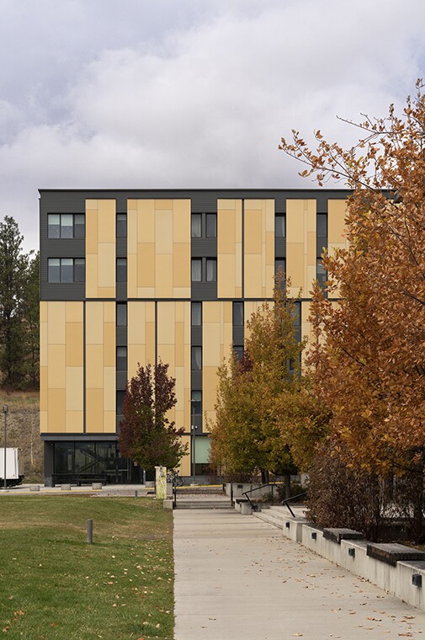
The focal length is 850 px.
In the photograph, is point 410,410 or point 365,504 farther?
point 365,504

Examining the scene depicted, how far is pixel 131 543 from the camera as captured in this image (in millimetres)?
23047

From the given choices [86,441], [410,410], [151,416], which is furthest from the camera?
[86,441]

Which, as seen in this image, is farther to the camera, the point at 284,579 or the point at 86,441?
the point at 86,441

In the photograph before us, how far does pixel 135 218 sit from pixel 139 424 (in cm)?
2198

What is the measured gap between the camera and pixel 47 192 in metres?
68.4

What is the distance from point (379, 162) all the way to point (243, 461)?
78.0 ft

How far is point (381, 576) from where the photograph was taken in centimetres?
1455

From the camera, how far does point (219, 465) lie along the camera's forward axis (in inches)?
2202

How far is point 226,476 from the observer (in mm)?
50438

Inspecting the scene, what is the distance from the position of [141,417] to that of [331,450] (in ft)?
106

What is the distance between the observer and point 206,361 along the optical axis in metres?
68.2

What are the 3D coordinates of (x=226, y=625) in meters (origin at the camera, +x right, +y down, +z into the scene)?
(0.19, 4.14, 11.52)

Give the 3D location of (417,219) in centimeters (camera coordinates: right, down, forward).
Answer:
(261, -128, 1078)

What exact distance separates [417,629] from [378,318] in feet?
13.5

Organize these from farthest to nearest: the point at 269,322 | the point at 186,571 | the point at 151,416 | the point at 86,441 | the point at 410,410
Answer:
the point at 86,441 → the point at 151,416 → the point at 269,322 → the point at 186,571 → the point at 410,410

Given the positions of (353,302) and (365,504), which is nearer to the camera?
(353,302)

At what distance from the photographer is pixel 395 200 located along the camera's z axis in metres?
15.1

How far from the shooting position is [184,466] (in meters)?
66.9

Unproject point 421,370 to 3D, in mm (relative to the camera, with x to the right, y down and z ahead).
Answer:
(3272, 785, 13312)

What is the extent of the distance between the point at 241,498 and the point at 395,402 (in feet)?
97.8

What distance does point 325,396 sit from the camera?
53.4 feet

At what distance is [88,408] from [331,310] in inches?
2120
